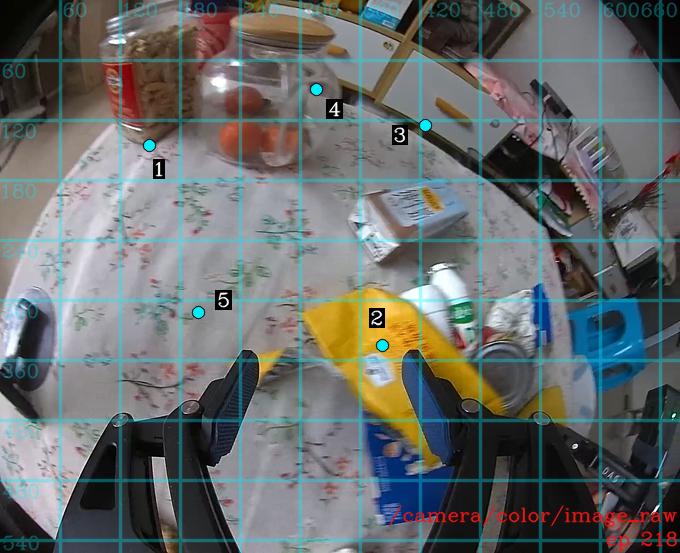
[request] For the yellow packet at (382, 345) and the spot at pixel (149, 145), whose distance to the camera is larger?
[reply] spot at pixel (149, 145)
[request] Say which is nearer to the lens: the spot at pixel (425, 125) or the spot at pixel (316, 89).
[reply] spot at pixel (316, 89)
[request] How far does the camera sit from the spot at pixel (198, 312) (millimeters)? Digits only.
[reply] 160
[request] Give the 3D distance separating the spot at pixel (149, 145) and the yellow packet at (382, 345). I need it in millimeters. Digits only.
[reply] 294
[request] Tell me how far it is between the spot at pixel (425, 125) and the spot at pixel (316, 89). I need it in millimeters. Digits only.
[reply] 671
